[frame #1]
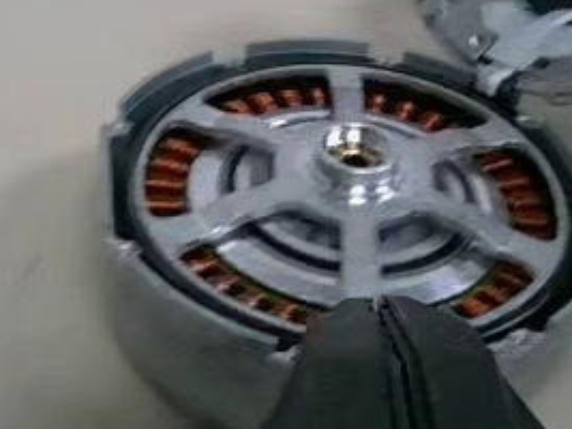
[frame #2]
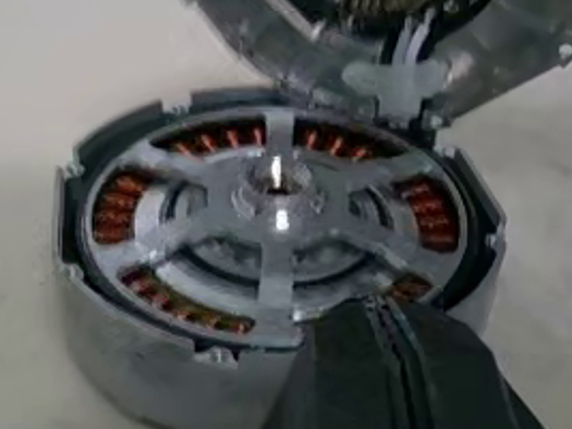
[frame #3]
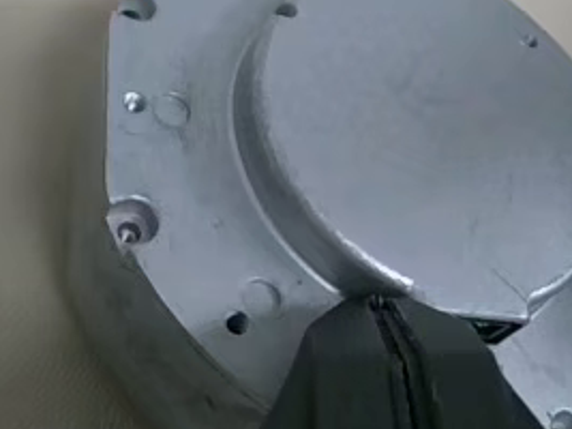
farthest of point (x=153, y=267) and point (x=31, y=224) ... point (x=31, y=224)
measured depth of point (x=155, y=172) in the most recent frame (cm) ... 10.0
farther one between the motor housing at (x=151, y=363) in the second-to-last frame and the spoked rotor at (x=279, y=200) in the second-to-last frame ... spoked rotor
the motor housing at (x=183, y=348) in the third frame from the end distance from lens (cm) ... 15.0
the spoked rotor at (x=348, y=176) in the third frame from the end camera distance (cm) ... 16.5
